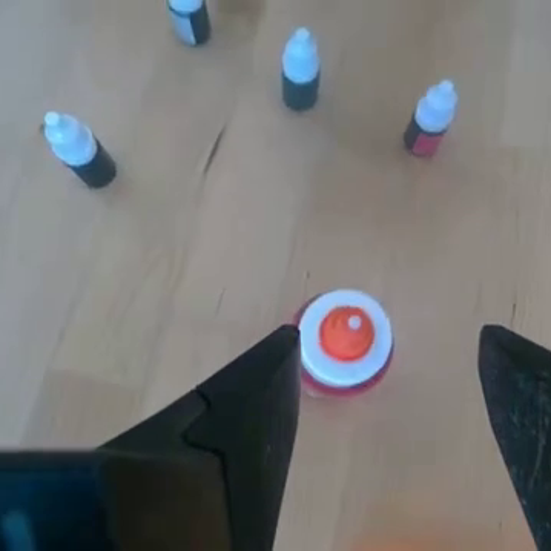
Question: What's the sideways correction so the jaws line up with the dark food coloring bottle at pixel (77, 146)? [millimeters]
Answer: left: 124 mm

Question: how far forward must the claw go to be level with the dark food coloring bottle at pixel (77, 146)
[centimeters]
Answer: 12.4 cm

